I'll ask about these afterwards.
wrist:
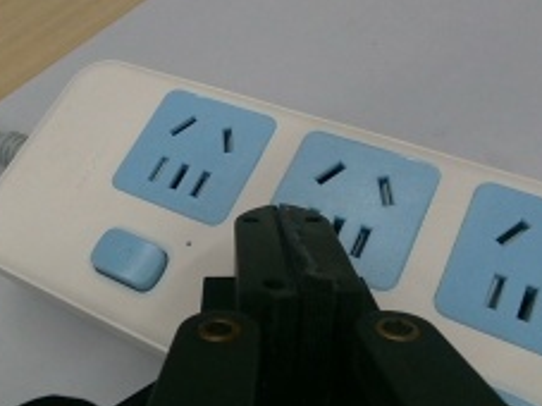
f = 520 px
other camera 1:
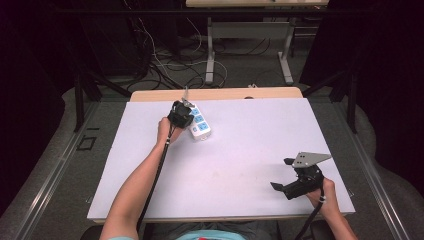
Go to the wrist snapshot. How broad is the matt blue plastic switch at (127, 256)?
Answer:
I'd say 0.4 inches.
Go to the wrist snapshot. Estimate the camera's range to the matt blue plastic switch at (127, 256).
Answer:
Somewhere near 4.8 inches.
